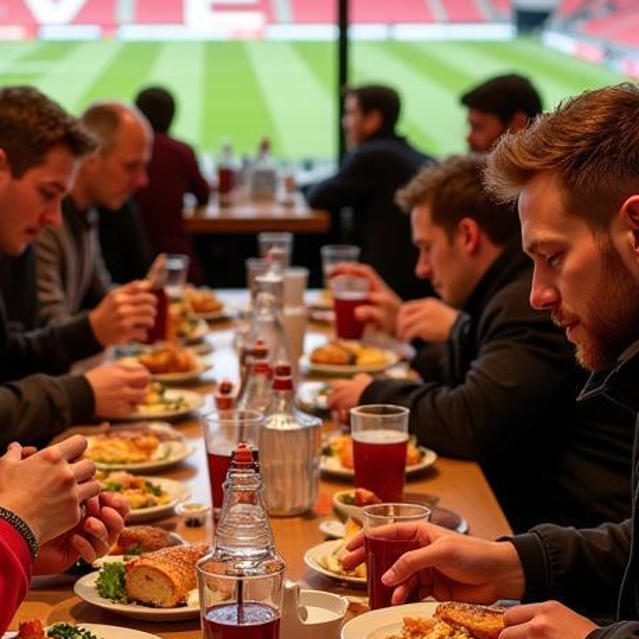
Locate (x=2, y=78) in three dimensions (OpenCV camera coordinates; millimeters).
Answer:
(-2301, -1743, 12149)

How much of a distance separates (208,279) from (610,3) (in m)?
8.69

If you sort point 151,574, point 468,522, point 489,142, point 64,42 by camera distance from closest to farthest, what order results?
point 151,574 < point 468,522 < point 489,142 < point 64,42

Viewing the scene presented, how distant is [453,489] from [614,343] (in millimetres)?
887

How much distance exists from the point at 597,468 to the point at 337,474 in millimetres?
495

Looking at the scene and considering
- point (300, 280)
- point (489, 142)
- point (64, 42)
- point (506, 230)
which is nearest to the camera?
point (506, 230)

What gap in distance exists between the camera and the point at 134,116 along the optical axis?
4973mm

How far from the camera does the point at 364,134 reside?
7250 millimetres

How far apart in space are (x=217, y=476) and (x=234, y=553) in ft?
2.10

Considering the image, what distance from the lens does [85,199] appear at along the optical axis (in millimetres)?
4751

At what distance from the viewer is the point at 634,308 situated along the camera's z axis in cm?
208

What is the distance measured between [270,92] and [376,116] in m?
7.92

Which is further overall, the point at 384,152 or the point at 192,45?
the point at 192,45

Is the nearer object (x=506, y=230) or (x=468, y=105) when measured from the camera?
(x=506, y=230)

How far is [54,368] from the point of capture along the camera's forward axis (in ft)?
12.8

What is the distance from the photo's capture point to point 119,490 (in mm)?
2754

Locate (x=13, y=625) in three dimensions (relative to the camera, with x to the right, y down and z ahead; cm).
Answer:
(-39, 39, 217)

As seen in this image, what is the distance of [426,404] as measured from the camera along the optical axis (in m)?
3.22

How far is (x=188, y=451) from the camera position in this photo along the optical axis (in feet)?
10.3

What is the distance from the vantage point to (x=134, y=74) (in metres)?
15.0

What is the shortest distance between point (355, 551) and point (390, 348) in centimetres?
206

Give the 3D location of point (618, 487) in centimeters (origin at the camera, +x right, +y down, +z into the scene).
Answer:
(54, 30, 310)
